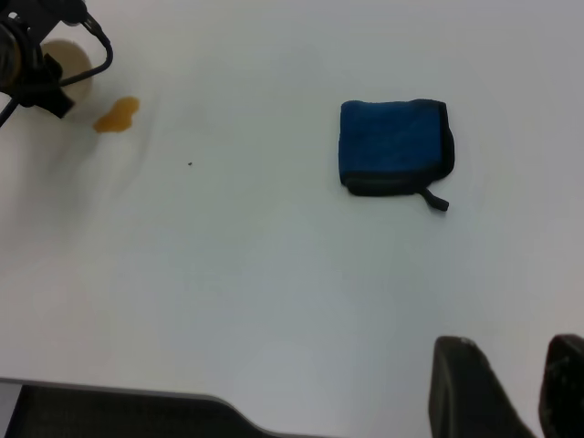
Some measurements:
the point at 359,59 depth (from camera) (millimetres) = 663
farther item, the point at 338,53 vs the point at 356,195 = point at 338,53
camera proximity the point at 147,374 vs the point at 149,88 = point at 147,374
